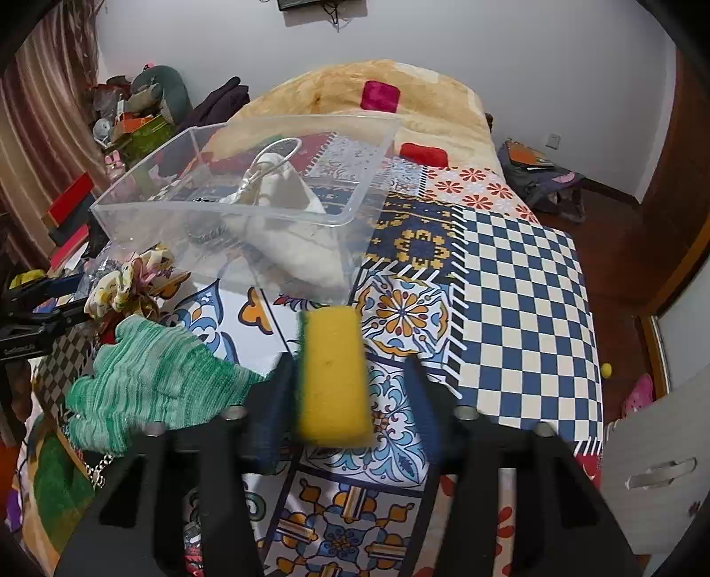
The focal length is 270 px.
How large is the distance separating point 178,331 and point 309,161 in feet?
0.719

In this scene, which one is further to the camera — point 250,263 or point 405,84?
point 405,84

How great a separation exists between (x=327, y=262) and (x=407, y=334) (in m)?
0.065

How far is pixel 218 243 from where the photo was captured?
0.506 ft

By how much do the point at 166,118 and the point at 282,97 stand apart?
1.251 metres

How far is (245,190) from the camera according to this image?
0.144m

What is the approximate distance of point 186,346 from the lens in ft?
0.353

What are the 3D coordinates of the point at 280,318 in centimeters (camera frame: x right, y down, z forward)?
(-4.3, 1.5, 17.2)

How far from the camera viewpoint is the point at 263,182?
14.9 centimetres

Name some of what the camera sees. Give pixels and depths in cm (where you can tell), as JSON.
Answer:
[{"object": "rolled blanket", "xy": [355, 93], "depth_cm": 50.9}, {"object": "green knit glove", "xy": [151, 382], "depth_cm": 9.0}, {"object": "clear plastic bin", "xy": [249, 195]}, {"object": "yellow floral scrunchie", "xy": [120, 284], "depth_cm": 13.1}, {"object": "cream drawstring pouch", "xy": [284, 240], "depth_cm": 13.4}]

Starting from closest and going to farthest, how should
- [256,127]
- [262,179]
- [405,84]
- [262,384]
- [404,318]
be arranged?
1. [262,384]
2. [262,179]
3. [404,318]
4. [256,127]
5. [405,84]

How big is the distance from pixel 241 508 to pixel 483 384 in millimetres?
140

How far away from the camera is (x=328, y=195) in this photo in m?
0.251

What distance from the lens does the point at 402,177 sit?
0.365 meters

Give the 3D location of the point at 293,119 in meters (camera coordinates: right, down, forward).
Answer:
(-0.052, -0.170, 0.225)

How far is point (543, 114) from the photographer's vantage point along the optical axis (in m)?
0.948

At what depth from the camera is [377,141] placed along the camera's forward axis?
222mm

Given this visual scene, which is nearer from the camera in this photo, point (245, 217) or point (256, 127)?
point (245, 217)
